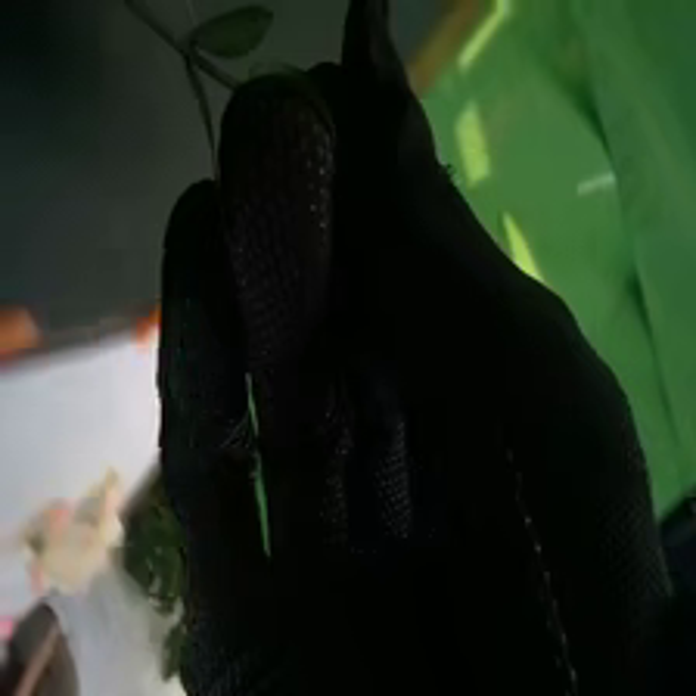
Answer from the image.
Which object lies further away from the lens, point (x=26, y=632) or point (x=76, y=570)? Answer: point (x=26, y=632)
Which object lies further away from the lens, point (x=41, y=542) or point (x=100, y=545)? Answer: point (x=100, y=545)
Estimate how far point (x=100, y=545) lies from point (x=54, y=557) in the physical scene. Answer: 5.5 centimeters
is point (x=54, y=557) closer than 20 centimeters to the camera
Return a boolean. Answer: false
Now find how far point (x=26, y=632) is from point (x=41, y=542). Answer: 238.3 centimeters
